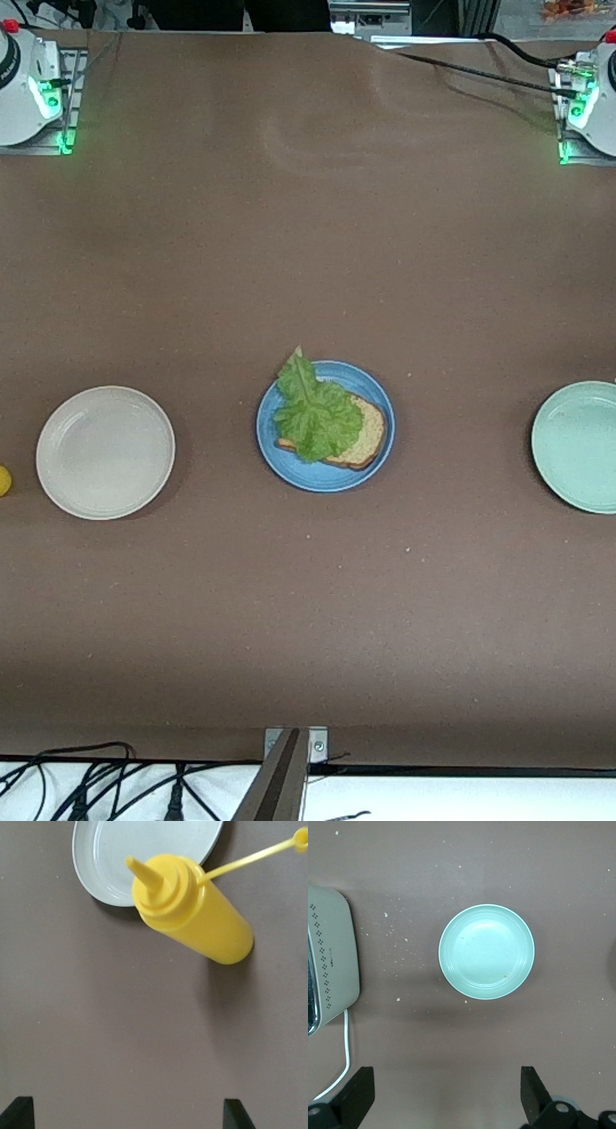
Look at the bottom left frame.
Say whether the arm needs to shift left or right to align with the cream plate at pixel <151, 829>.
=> right
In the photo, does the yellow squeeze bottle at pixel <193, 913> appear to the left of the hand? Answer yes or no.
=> no
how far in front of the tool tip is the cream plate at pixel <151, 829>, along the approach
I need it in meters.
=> roughly 0.233 m
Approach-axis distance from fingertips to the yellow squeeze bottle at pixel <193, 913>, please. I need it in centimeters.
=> roughly 4.0 cm
